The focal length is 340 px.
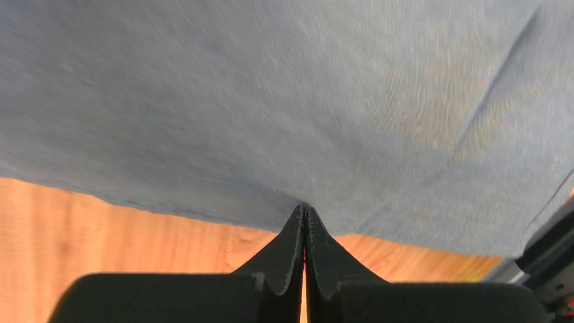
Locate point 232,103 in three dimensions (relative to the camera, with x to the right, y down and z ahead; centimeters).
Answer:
(-2.1, -2.2, 13.3)

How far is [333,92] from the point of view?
0.442 ft

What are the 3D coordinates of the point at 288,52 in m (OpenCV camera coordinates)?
(0.001, -0.040, 0.124)

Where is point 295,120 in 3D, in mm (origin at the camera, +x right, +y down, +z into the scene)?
(4, -17, 140)

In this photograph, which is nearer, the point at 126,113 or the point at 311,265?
the point at 311,265

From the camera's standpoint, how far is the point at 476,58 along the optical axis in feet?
0.43

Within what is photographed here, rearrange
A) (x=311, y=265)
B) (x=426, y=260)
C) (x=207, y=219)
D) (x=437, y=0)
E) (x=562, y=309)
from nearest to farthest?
(x=311, y=265), (x=437, y=0), (x=207, y=219), (x=426, y=260), (x=562, y=309)

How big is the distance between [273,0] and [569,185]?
18.3 cm

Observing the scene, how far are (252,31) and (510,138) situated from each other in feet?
0.42

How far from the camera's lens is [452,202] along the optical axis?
175 mm

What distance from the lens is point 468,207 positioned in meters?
0.18

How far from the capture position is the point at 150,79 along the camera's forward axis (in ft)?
0.41

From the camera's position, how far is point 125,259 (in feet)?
0.57

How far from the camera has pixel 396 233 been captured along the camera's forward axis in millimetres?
185

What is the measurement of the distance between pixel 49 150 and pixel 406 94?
144mm

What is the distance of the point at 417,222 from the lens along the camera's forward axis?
0.18 meters

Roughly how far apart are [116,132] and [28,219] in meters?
0.06

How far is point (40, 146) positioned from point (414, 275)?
0.21 m

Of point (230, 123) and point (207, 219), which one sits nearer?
point (230, 123)

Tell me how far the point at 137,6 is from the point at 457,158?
14.7 centimetres

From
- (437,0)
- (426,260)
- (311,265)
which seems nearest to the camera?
(311,265)

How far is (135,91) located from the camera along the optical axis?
0.13m

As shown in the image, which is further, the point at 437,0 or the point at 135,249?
the point at 135,249
